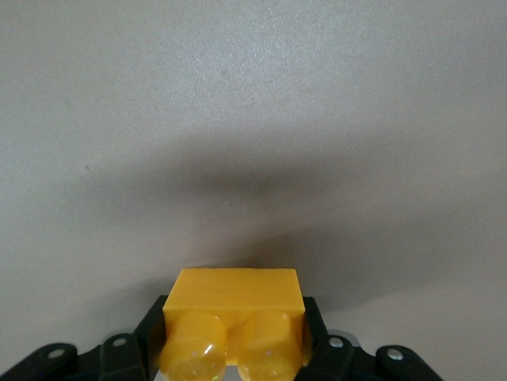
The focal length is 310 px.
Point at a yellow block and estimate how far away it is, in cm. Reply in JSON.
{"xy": [230, 317], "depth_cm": 13.1}
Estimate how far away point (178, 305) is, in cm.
13.3
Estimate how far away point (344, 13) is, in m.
0.137
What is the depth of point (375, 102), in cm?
14.6
